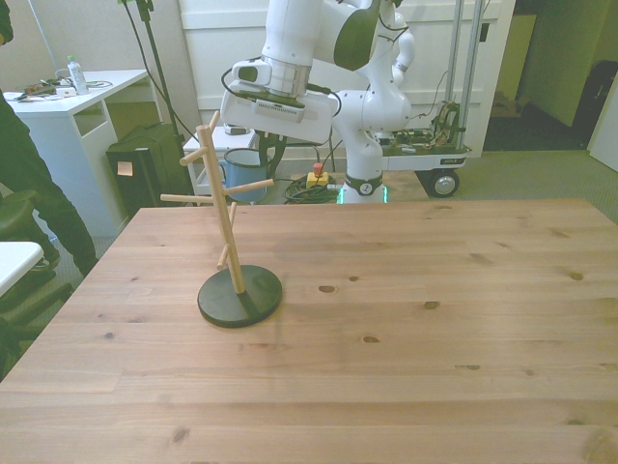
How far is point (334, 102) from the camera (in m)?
0.668
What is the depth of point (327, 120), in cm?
67.0
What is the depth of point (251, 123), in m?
0.672
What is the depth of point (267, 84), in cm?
61.7
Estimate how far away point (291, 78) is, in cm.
61.0
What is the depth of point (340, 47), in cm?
64.0
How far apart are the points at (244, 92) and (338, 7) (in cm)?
21.4
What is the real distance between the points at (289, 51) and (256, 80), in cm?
7.1
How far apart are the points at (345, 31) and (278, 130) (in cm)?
19.8
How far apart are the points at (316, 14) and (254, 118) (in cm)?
19.5
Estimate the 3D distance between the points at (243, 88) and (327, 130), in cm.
16.4
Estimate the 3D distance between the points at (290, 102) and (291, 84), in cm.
4.2
